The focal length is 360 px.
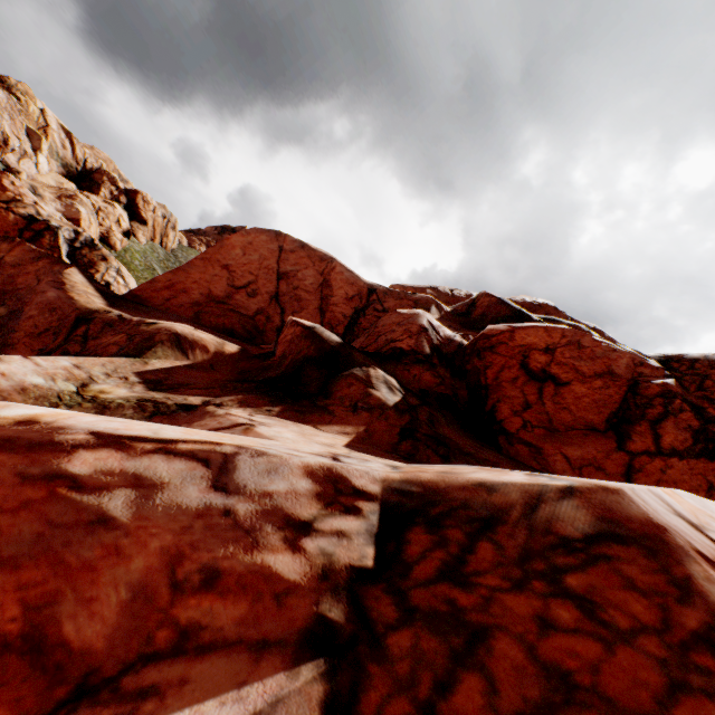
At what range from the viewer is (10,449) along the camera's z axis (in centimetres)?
339

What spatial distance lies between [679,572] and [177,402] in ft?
34.1

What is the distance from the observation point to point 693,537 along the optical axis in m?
3.73

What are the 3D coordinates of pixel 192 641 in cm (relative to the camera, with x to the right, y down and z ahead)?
(-136, 234, 294)

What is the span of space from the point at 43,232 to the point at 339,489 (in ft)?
89.0

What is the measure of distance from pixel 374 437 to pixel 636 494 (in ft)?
20.2

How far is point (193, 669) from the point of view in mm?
2766

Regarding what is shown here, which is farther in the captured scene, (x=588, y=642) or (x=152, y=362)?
(x=152, y=362)

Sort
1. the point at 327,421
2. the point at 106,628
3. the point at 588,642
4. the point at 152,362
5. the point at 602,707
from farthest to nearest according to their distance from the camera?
the point at 152,362 → the point at 327,421 → the point at 106,628 → the point at 588,642 → the point at 602,707

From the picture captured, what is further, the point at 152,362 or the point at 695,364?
the point at 695,364

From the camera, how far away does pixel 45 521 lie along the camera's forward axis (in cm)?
313

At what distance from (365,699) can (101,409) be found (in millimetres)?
8878

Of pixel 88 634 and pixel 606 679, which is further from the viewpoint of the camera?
pixel 88 634

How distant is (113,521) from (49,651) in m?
0.98

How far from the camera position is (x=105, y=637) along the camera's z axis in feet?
9.50

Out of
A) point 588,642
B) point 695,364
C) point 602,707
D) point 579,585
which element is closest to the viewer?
point 602,707

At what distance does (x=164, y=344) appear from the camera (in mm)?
13023

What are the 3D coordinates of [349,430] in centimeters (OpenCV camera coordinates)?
(-23, 202, 986)

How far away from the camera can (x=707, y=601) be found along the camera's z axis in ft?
9.60

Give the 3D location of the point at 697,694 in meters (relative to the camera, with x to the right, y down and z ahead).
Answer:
(2.32, 2.30, 2.44)

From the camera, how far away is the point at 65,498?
321 centimetres

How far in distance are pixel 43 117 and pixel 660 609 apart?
6069 cm

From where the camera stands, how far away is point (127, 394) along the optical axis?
9.94 meters
